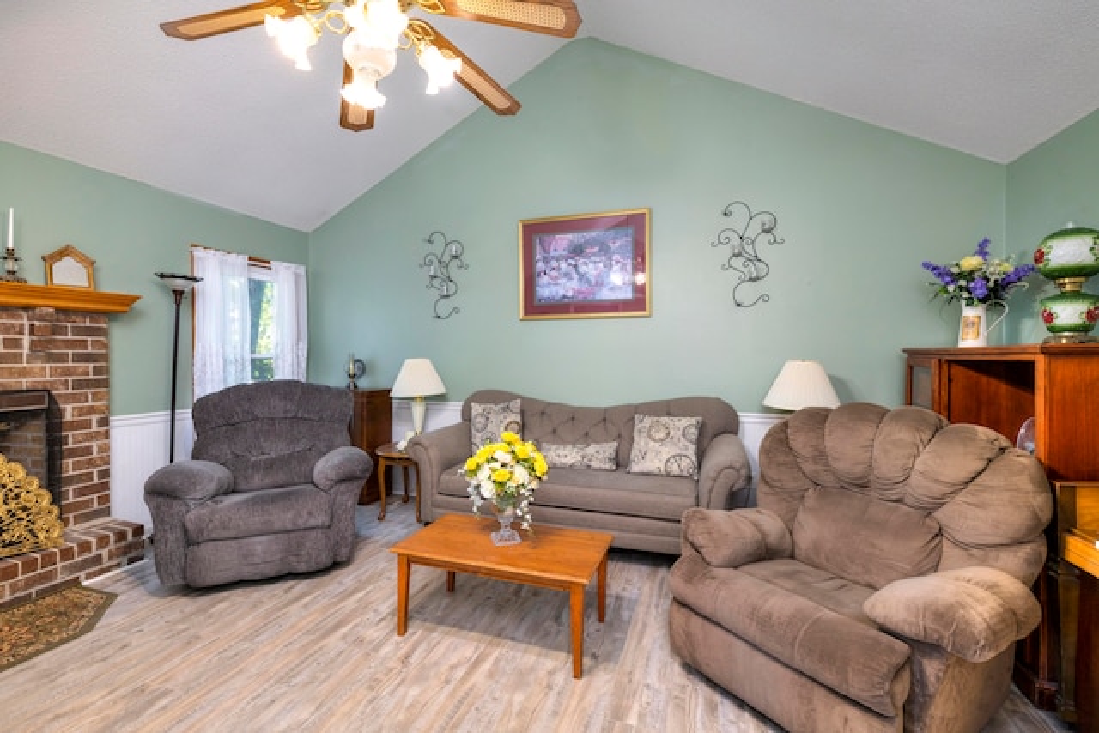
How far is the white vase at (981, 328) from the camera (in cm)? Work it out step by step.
Edges: (960, 313), (1007, 313)
Actual span ~ 24.6 cm
Apparent span = 1007 - 960 = 47 px
Focal length ~ 490 px
Depth = focal length * actual span / apparent span = 490 * 24.6 / 47 = 256.5 cm
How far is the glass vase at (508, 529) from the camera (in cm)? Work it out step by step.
Edges: (506, 507), (506, 546)
Actual span ~ 17.7 cm
Apparent span = 546 - 507 = 39 px
Depth = focal length * actual span / apparent span = 490 * 17.7 / 39 = 222.4 cm
